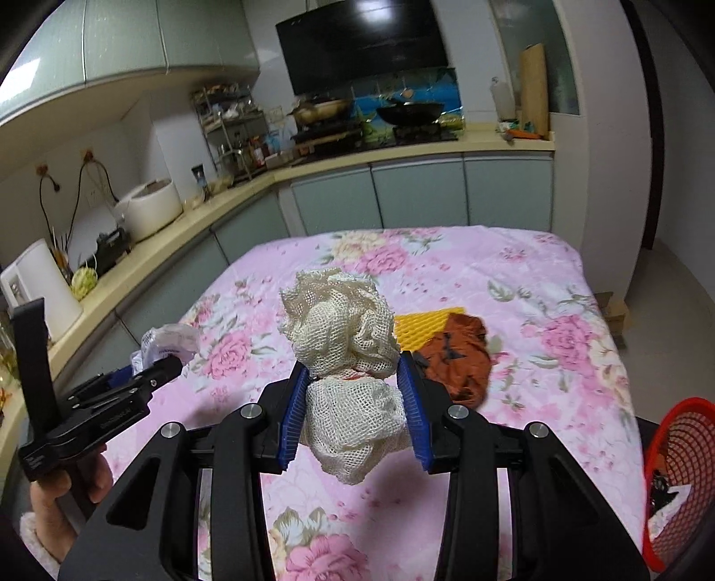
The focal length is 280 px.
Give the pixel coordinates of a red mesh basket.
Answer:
[679,446]

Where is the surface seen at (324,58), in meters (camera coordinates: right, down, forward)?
(-0.163, -1.241, 1.049)

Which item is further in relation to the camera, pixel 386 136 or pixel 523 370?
pixel 386 136

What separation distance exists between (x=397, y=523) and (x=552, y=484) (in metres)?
0.16

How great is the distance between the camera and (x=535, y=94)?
2.240 feet

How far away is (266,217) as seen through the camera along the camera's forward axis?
3.563 feet

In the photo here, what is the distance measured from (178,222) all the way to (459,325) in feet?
3.45

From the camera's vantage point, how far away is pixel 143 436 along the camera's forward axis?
0.24m

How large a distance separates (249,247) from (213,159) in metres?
0.68

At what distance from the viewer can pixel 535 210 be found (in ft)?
2.99

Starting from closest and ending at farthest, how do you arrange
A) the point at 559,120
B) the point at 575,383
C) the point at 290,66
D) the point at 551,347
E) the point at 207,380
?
the point at 575,383 < the point at 551,347 < the point at 207,380 < the point at 559,120 < the point at 290,66

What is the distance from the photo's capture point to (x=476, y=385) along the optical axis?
194 millimetres

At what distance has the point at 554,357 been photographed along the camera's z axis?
0.693ft

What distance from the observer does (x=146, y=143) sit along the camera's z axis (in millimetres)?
856

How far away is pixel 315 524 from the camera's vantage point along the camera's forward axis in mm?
154

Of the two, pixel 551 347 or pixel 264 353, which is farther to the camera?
pixel 264 353

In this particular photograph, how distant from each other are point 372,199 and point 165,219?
0.86 metres

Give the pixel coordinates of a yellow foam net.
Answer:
(418, 328)

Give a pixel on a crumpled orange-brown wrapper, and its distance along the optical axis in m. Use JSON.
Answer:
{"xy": [465, 357], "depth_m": 0.193}

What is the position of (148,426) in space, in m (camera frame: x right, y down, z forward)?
(-0.269, 0.173, 0.251)
